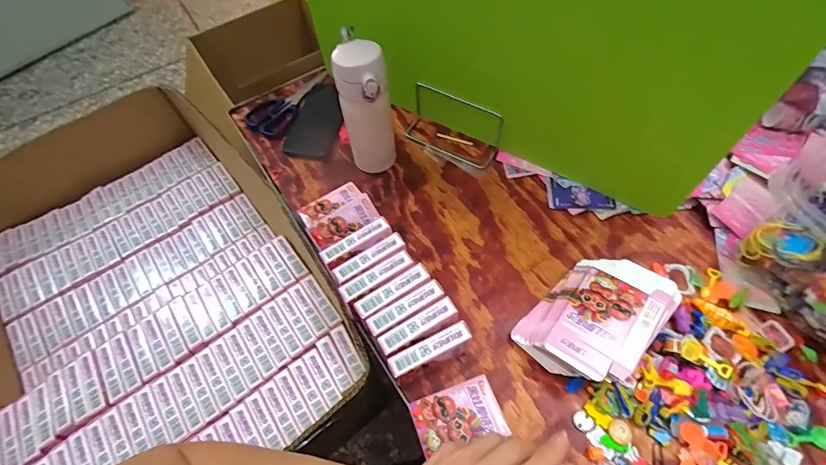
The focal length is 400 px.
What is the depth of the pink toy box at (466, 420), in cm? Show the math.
Edge pixels: (416, 432), (498, 404)
Actual size parallel to the image plane: about 9.5 cm
Size in the image = sqrt((498 - 416)^2 + (432 - 404)^2) = 87 px
Distance from the camera = focal length * actual size / size in the image = 400 * 9.5 / 87 = 43.7 cm
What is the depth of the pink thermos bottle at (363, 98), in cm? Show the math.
Edge pixels: (352, 39), (383, 171)
Actual size parallel to the image plane: about 18.9 cm
Size in the image = sqrt((383 - 352)^2 + (171 - 39)^2) = 136 px
Distance from the camera = focal length * actual size / size in the image = 400 * 18.9 / 136 = 55.6 cm
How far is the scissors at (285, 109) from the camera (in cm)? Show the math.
Edge pixels: (251, 129), (327, 72)
Actual size parallel to the image plane: about 17.2 cm
Size in the image = sqrt((327 - 251)^2 + (129 - 72)^2) = 95 px
Distance from the camera = focal length * actual size / size in the image = 400 * 17.2 / 95 = 72.4 cm
